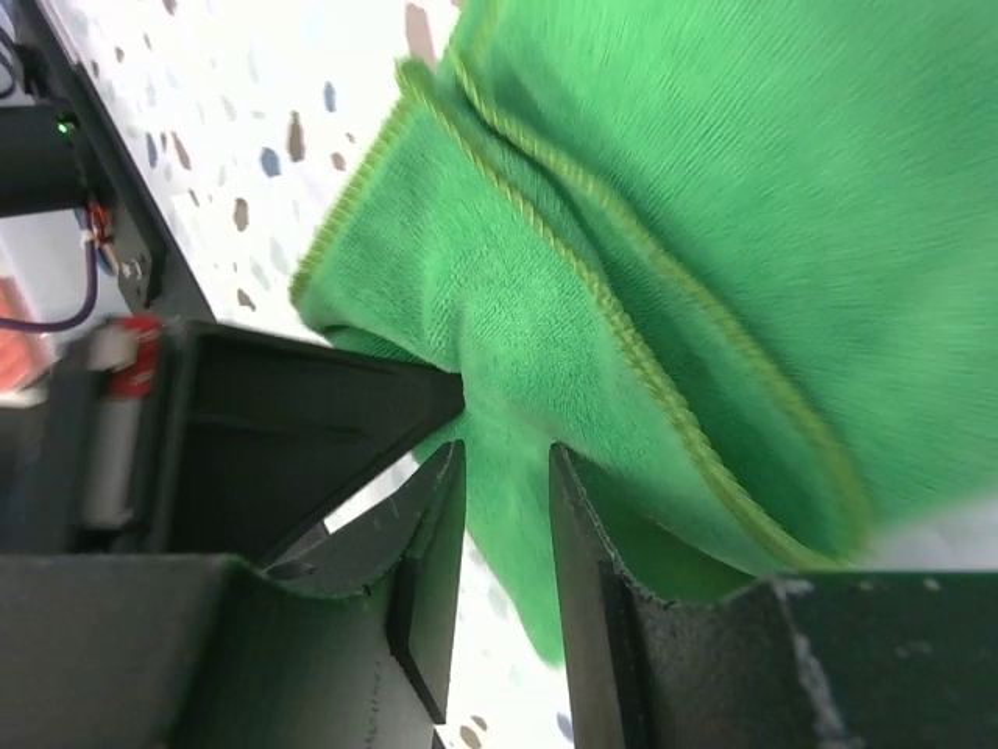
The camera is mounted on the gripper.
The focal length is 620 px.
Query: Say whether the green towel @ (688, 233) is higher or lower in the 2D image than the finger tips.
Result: Higher
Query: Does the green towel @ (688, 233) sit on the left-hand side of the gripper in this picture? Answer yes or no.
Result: No
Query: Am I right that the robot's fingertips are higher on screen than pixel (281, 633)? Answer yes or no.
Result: Yes
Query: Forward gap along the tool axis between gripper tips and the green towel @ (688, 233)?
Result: 22 mm
